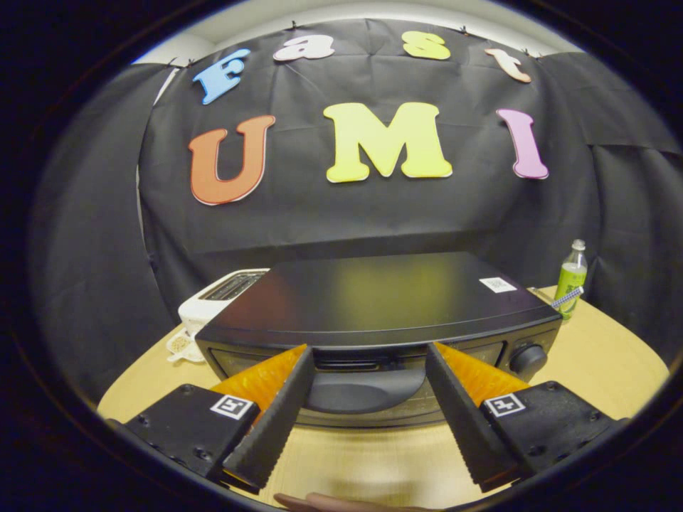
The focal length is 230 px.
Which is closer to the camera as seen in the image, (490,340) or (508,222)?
(490,340)

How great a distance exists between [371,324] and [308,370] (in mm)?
63

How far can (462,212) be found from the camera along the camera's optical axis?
22.62 inches

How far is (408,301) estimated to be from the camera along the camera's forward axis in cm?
19.4

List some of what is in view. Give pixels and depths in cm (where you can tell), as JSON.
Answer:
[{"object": "toaster oven", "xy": [378, 299], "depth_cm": 20.6}, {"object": "knob", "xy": [526, 358], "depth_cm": 12.3}, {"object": "green bottle", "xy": [571, 277]}, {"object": "door handle", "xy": [364, 387], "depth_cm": 11.6}, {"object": "white toaster", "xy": [222, 299], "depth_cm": 32.5}, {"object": "wooden table", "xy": [606, 363]}]

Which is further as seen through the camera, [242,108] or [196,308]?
[242,108]

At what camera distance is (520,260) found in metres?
0.586

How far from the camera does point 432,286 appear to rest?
0.218 metres

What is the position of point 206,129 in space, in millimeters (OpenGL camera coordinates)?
(-507, 522, -613)

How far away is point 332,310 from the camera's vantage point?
0.635 ft

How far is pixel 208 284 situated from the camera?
688 millimetres

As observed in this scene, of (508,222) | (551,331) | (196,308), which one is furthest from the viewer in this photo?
(508,222)

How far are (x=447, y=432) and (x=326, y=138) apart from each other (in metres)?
0.776

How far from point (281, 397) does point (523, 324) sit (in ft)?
0.551

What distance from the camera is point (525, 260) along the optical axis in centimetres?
58.4

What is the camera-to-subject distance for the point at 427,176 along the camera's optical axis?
0.580 m

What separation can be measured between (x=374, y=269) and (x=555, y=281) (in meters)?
0.794

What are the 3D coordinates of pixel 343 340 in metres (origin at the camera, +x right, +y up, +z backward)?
(0.001, -0.065, -0.148)
